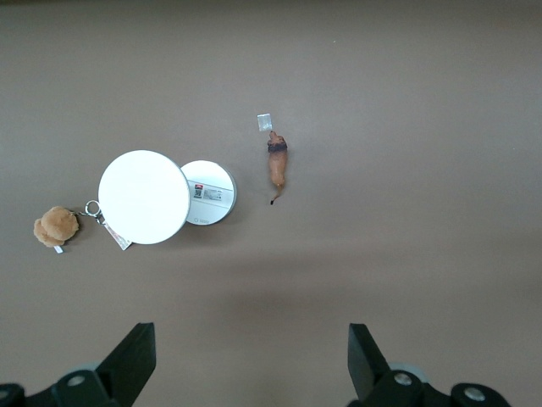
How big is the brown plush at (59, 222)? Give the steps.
True size: about 7.6 cm
Edges: (39, 241), (71, 212)
Apparent size = sqrt((71 - 39)^2 + (241 - 212)^2) = 43 px
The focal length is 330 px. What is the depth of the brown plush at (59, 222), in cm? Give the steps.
Distance from the camera = focal length * true size / apparent size = 330 * 7.6 / 43 = 58.3 cm
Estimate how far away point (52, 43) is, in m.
0.61
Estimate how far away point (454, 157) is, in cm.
60.8
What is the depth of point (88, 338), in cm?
65.5
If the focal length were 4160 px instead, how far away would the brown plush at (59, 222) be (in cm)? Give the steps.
Distance from the camera = focal length * true size / apparent size = 4160 * 7.6 / 43 = 735.3 cm
